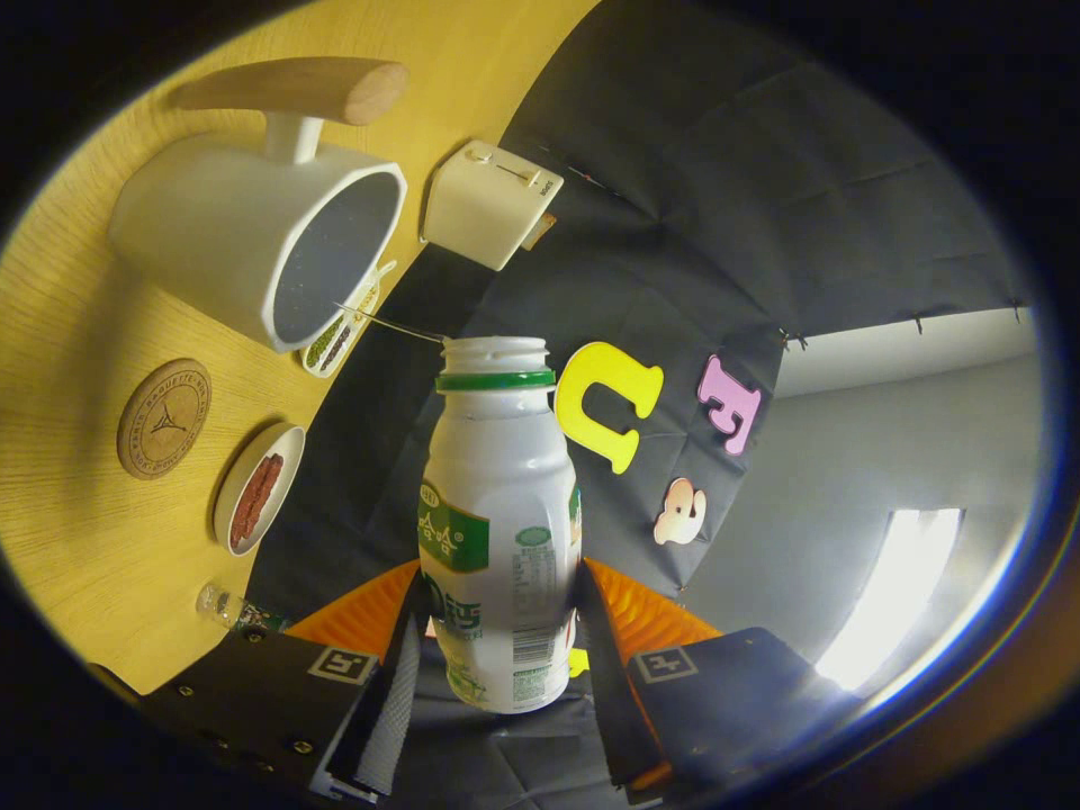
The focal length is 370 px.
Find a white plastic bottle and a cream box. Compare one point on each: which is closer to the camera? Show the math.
White plastic bottle: at (498, 506), depth ≈ 10.0 cm
Cream box: at (487, 203), depth ≈ 43.5 cm
Comparison: 10.0 < 43.5
Closer to the camera: white plastic bottle
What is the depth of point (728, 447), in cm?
122.2
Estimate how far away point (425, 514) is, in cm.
11.2
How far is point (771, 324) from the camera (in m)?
1.314
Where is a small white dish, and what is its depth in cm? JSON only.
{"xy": [259, 486], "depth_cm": 36.5}
